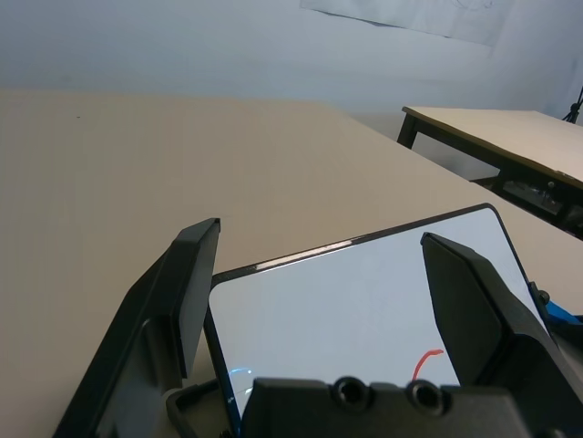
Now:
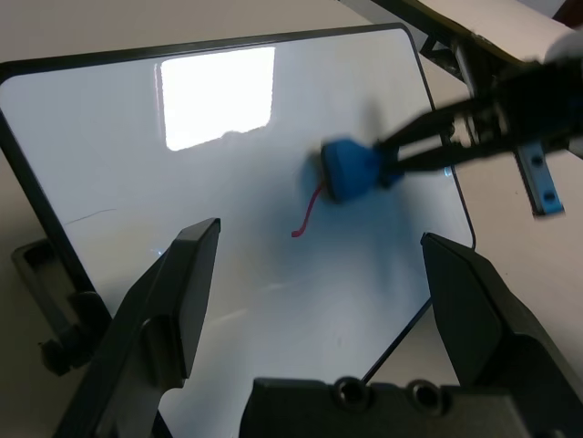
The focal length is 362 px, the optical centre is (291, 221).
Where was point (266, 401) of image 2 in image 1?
on the gripper
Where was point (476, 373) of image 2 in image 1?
on the gripper
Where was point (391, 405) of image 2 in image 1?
on the gripper
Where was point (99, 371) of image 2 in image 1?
on the gripper
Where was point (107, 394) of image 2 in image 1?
on the gripper
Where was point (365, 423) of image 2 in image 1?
on the gripper
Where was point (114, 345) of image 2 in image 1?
on the gripper
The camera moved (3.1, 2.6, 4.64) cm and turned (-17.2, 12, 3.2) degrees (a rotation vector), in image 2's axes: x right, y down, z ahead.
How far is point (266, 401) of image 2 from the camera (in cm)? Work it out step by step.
Same point in image 1: it moves with the camera, so can't triangulate
Depth by eye ≈ 5.8 cm
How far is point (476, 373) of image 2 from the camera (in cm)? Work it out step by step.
Same point in image 1: it moves with the camera, so can't triangulate
Depth by eye ≈ 8.8 cm
